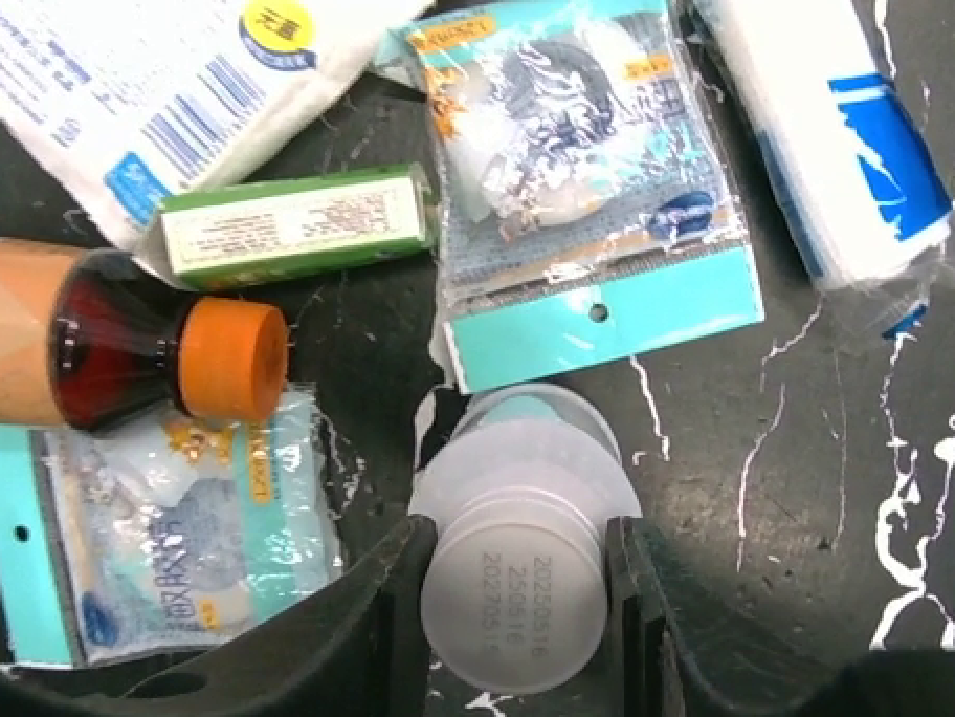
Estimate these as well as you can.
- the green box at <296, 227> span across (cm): 2.2
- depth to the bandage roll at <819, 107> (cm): 18.3
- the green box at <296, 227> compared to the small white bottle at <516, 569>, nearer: small white bottle
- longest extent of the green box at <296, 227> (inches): 2.3
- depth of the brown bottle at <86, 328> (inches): 6.9
